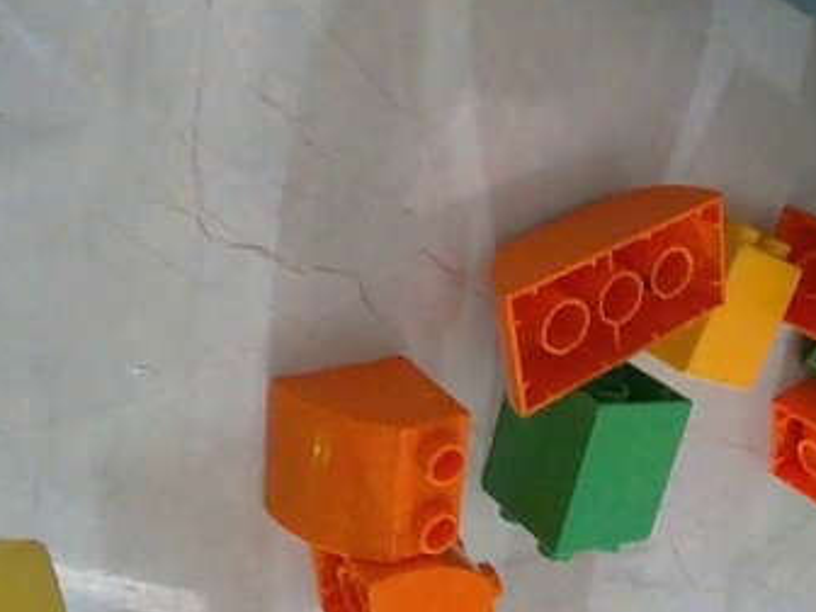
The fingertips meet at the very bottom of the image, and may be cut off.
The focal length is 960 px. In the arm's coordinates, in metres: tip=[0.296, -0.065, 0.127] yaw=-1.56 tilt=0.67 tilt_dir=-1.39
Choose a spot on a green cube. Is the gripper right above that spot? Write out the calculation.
Green cube: pixel (588, 460)
Going straight down, the gripper lands at: (156, 258)
Error right in the image ≈ 0.078 m
Error up in the image ≈ -0.059 m
Image right, in the arm's axes = (cos(yaw), sin(yaw)) = (cos(-1.56), sin(-1.56)) = (0.011, -1.000)
Image up, in the arm's axes = (-sin(yaw), cos(yaw)) = (1.000, 0.011)
Move = error right * image right + error up * image up = 0.078 * (0.011, -1.000) + (-0.059) * (1.000, 0.011) = (-0.058, -0.079) m
Target = tip + move = (0.296, -0.065) + (-0.058, -0.079) = (0.238, -0.144) m
Length of the move = sqrt((-0.058)^2 + (-0.079)^2) = 0.098 m
Lined up (within 0.02 m)? 0.098 >= 0.02, so no
